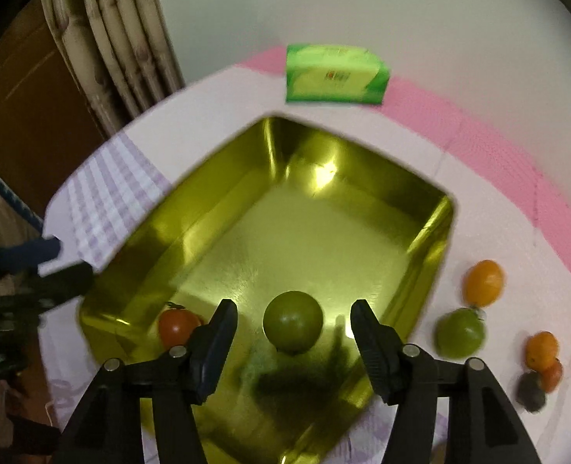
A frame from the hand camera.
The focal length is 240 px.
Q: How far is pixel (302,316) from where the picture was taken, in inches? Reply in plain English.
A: In this image, the depth of pixel (302,316) is roughly 4.8 inches.
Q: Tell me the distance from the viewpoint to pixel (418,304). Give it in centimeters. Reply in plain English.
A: Along the camera's viewing axis, pixel (418,304) is 11.3 centimeters out.
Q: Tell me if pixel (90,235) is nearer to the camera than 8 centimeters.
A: No
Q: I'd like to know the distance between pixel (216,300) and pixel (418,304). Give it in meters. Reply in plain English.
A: Measured point to point, pixel (216,300) and pixel (418,304) are 0.132 meters apart.
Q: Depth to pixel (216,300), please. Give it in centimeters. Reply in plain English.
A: In this image, the depth of pixel (216,300) is roughly 16.1 centimeters.
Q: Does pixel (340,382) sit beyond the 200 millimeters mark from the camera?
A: No
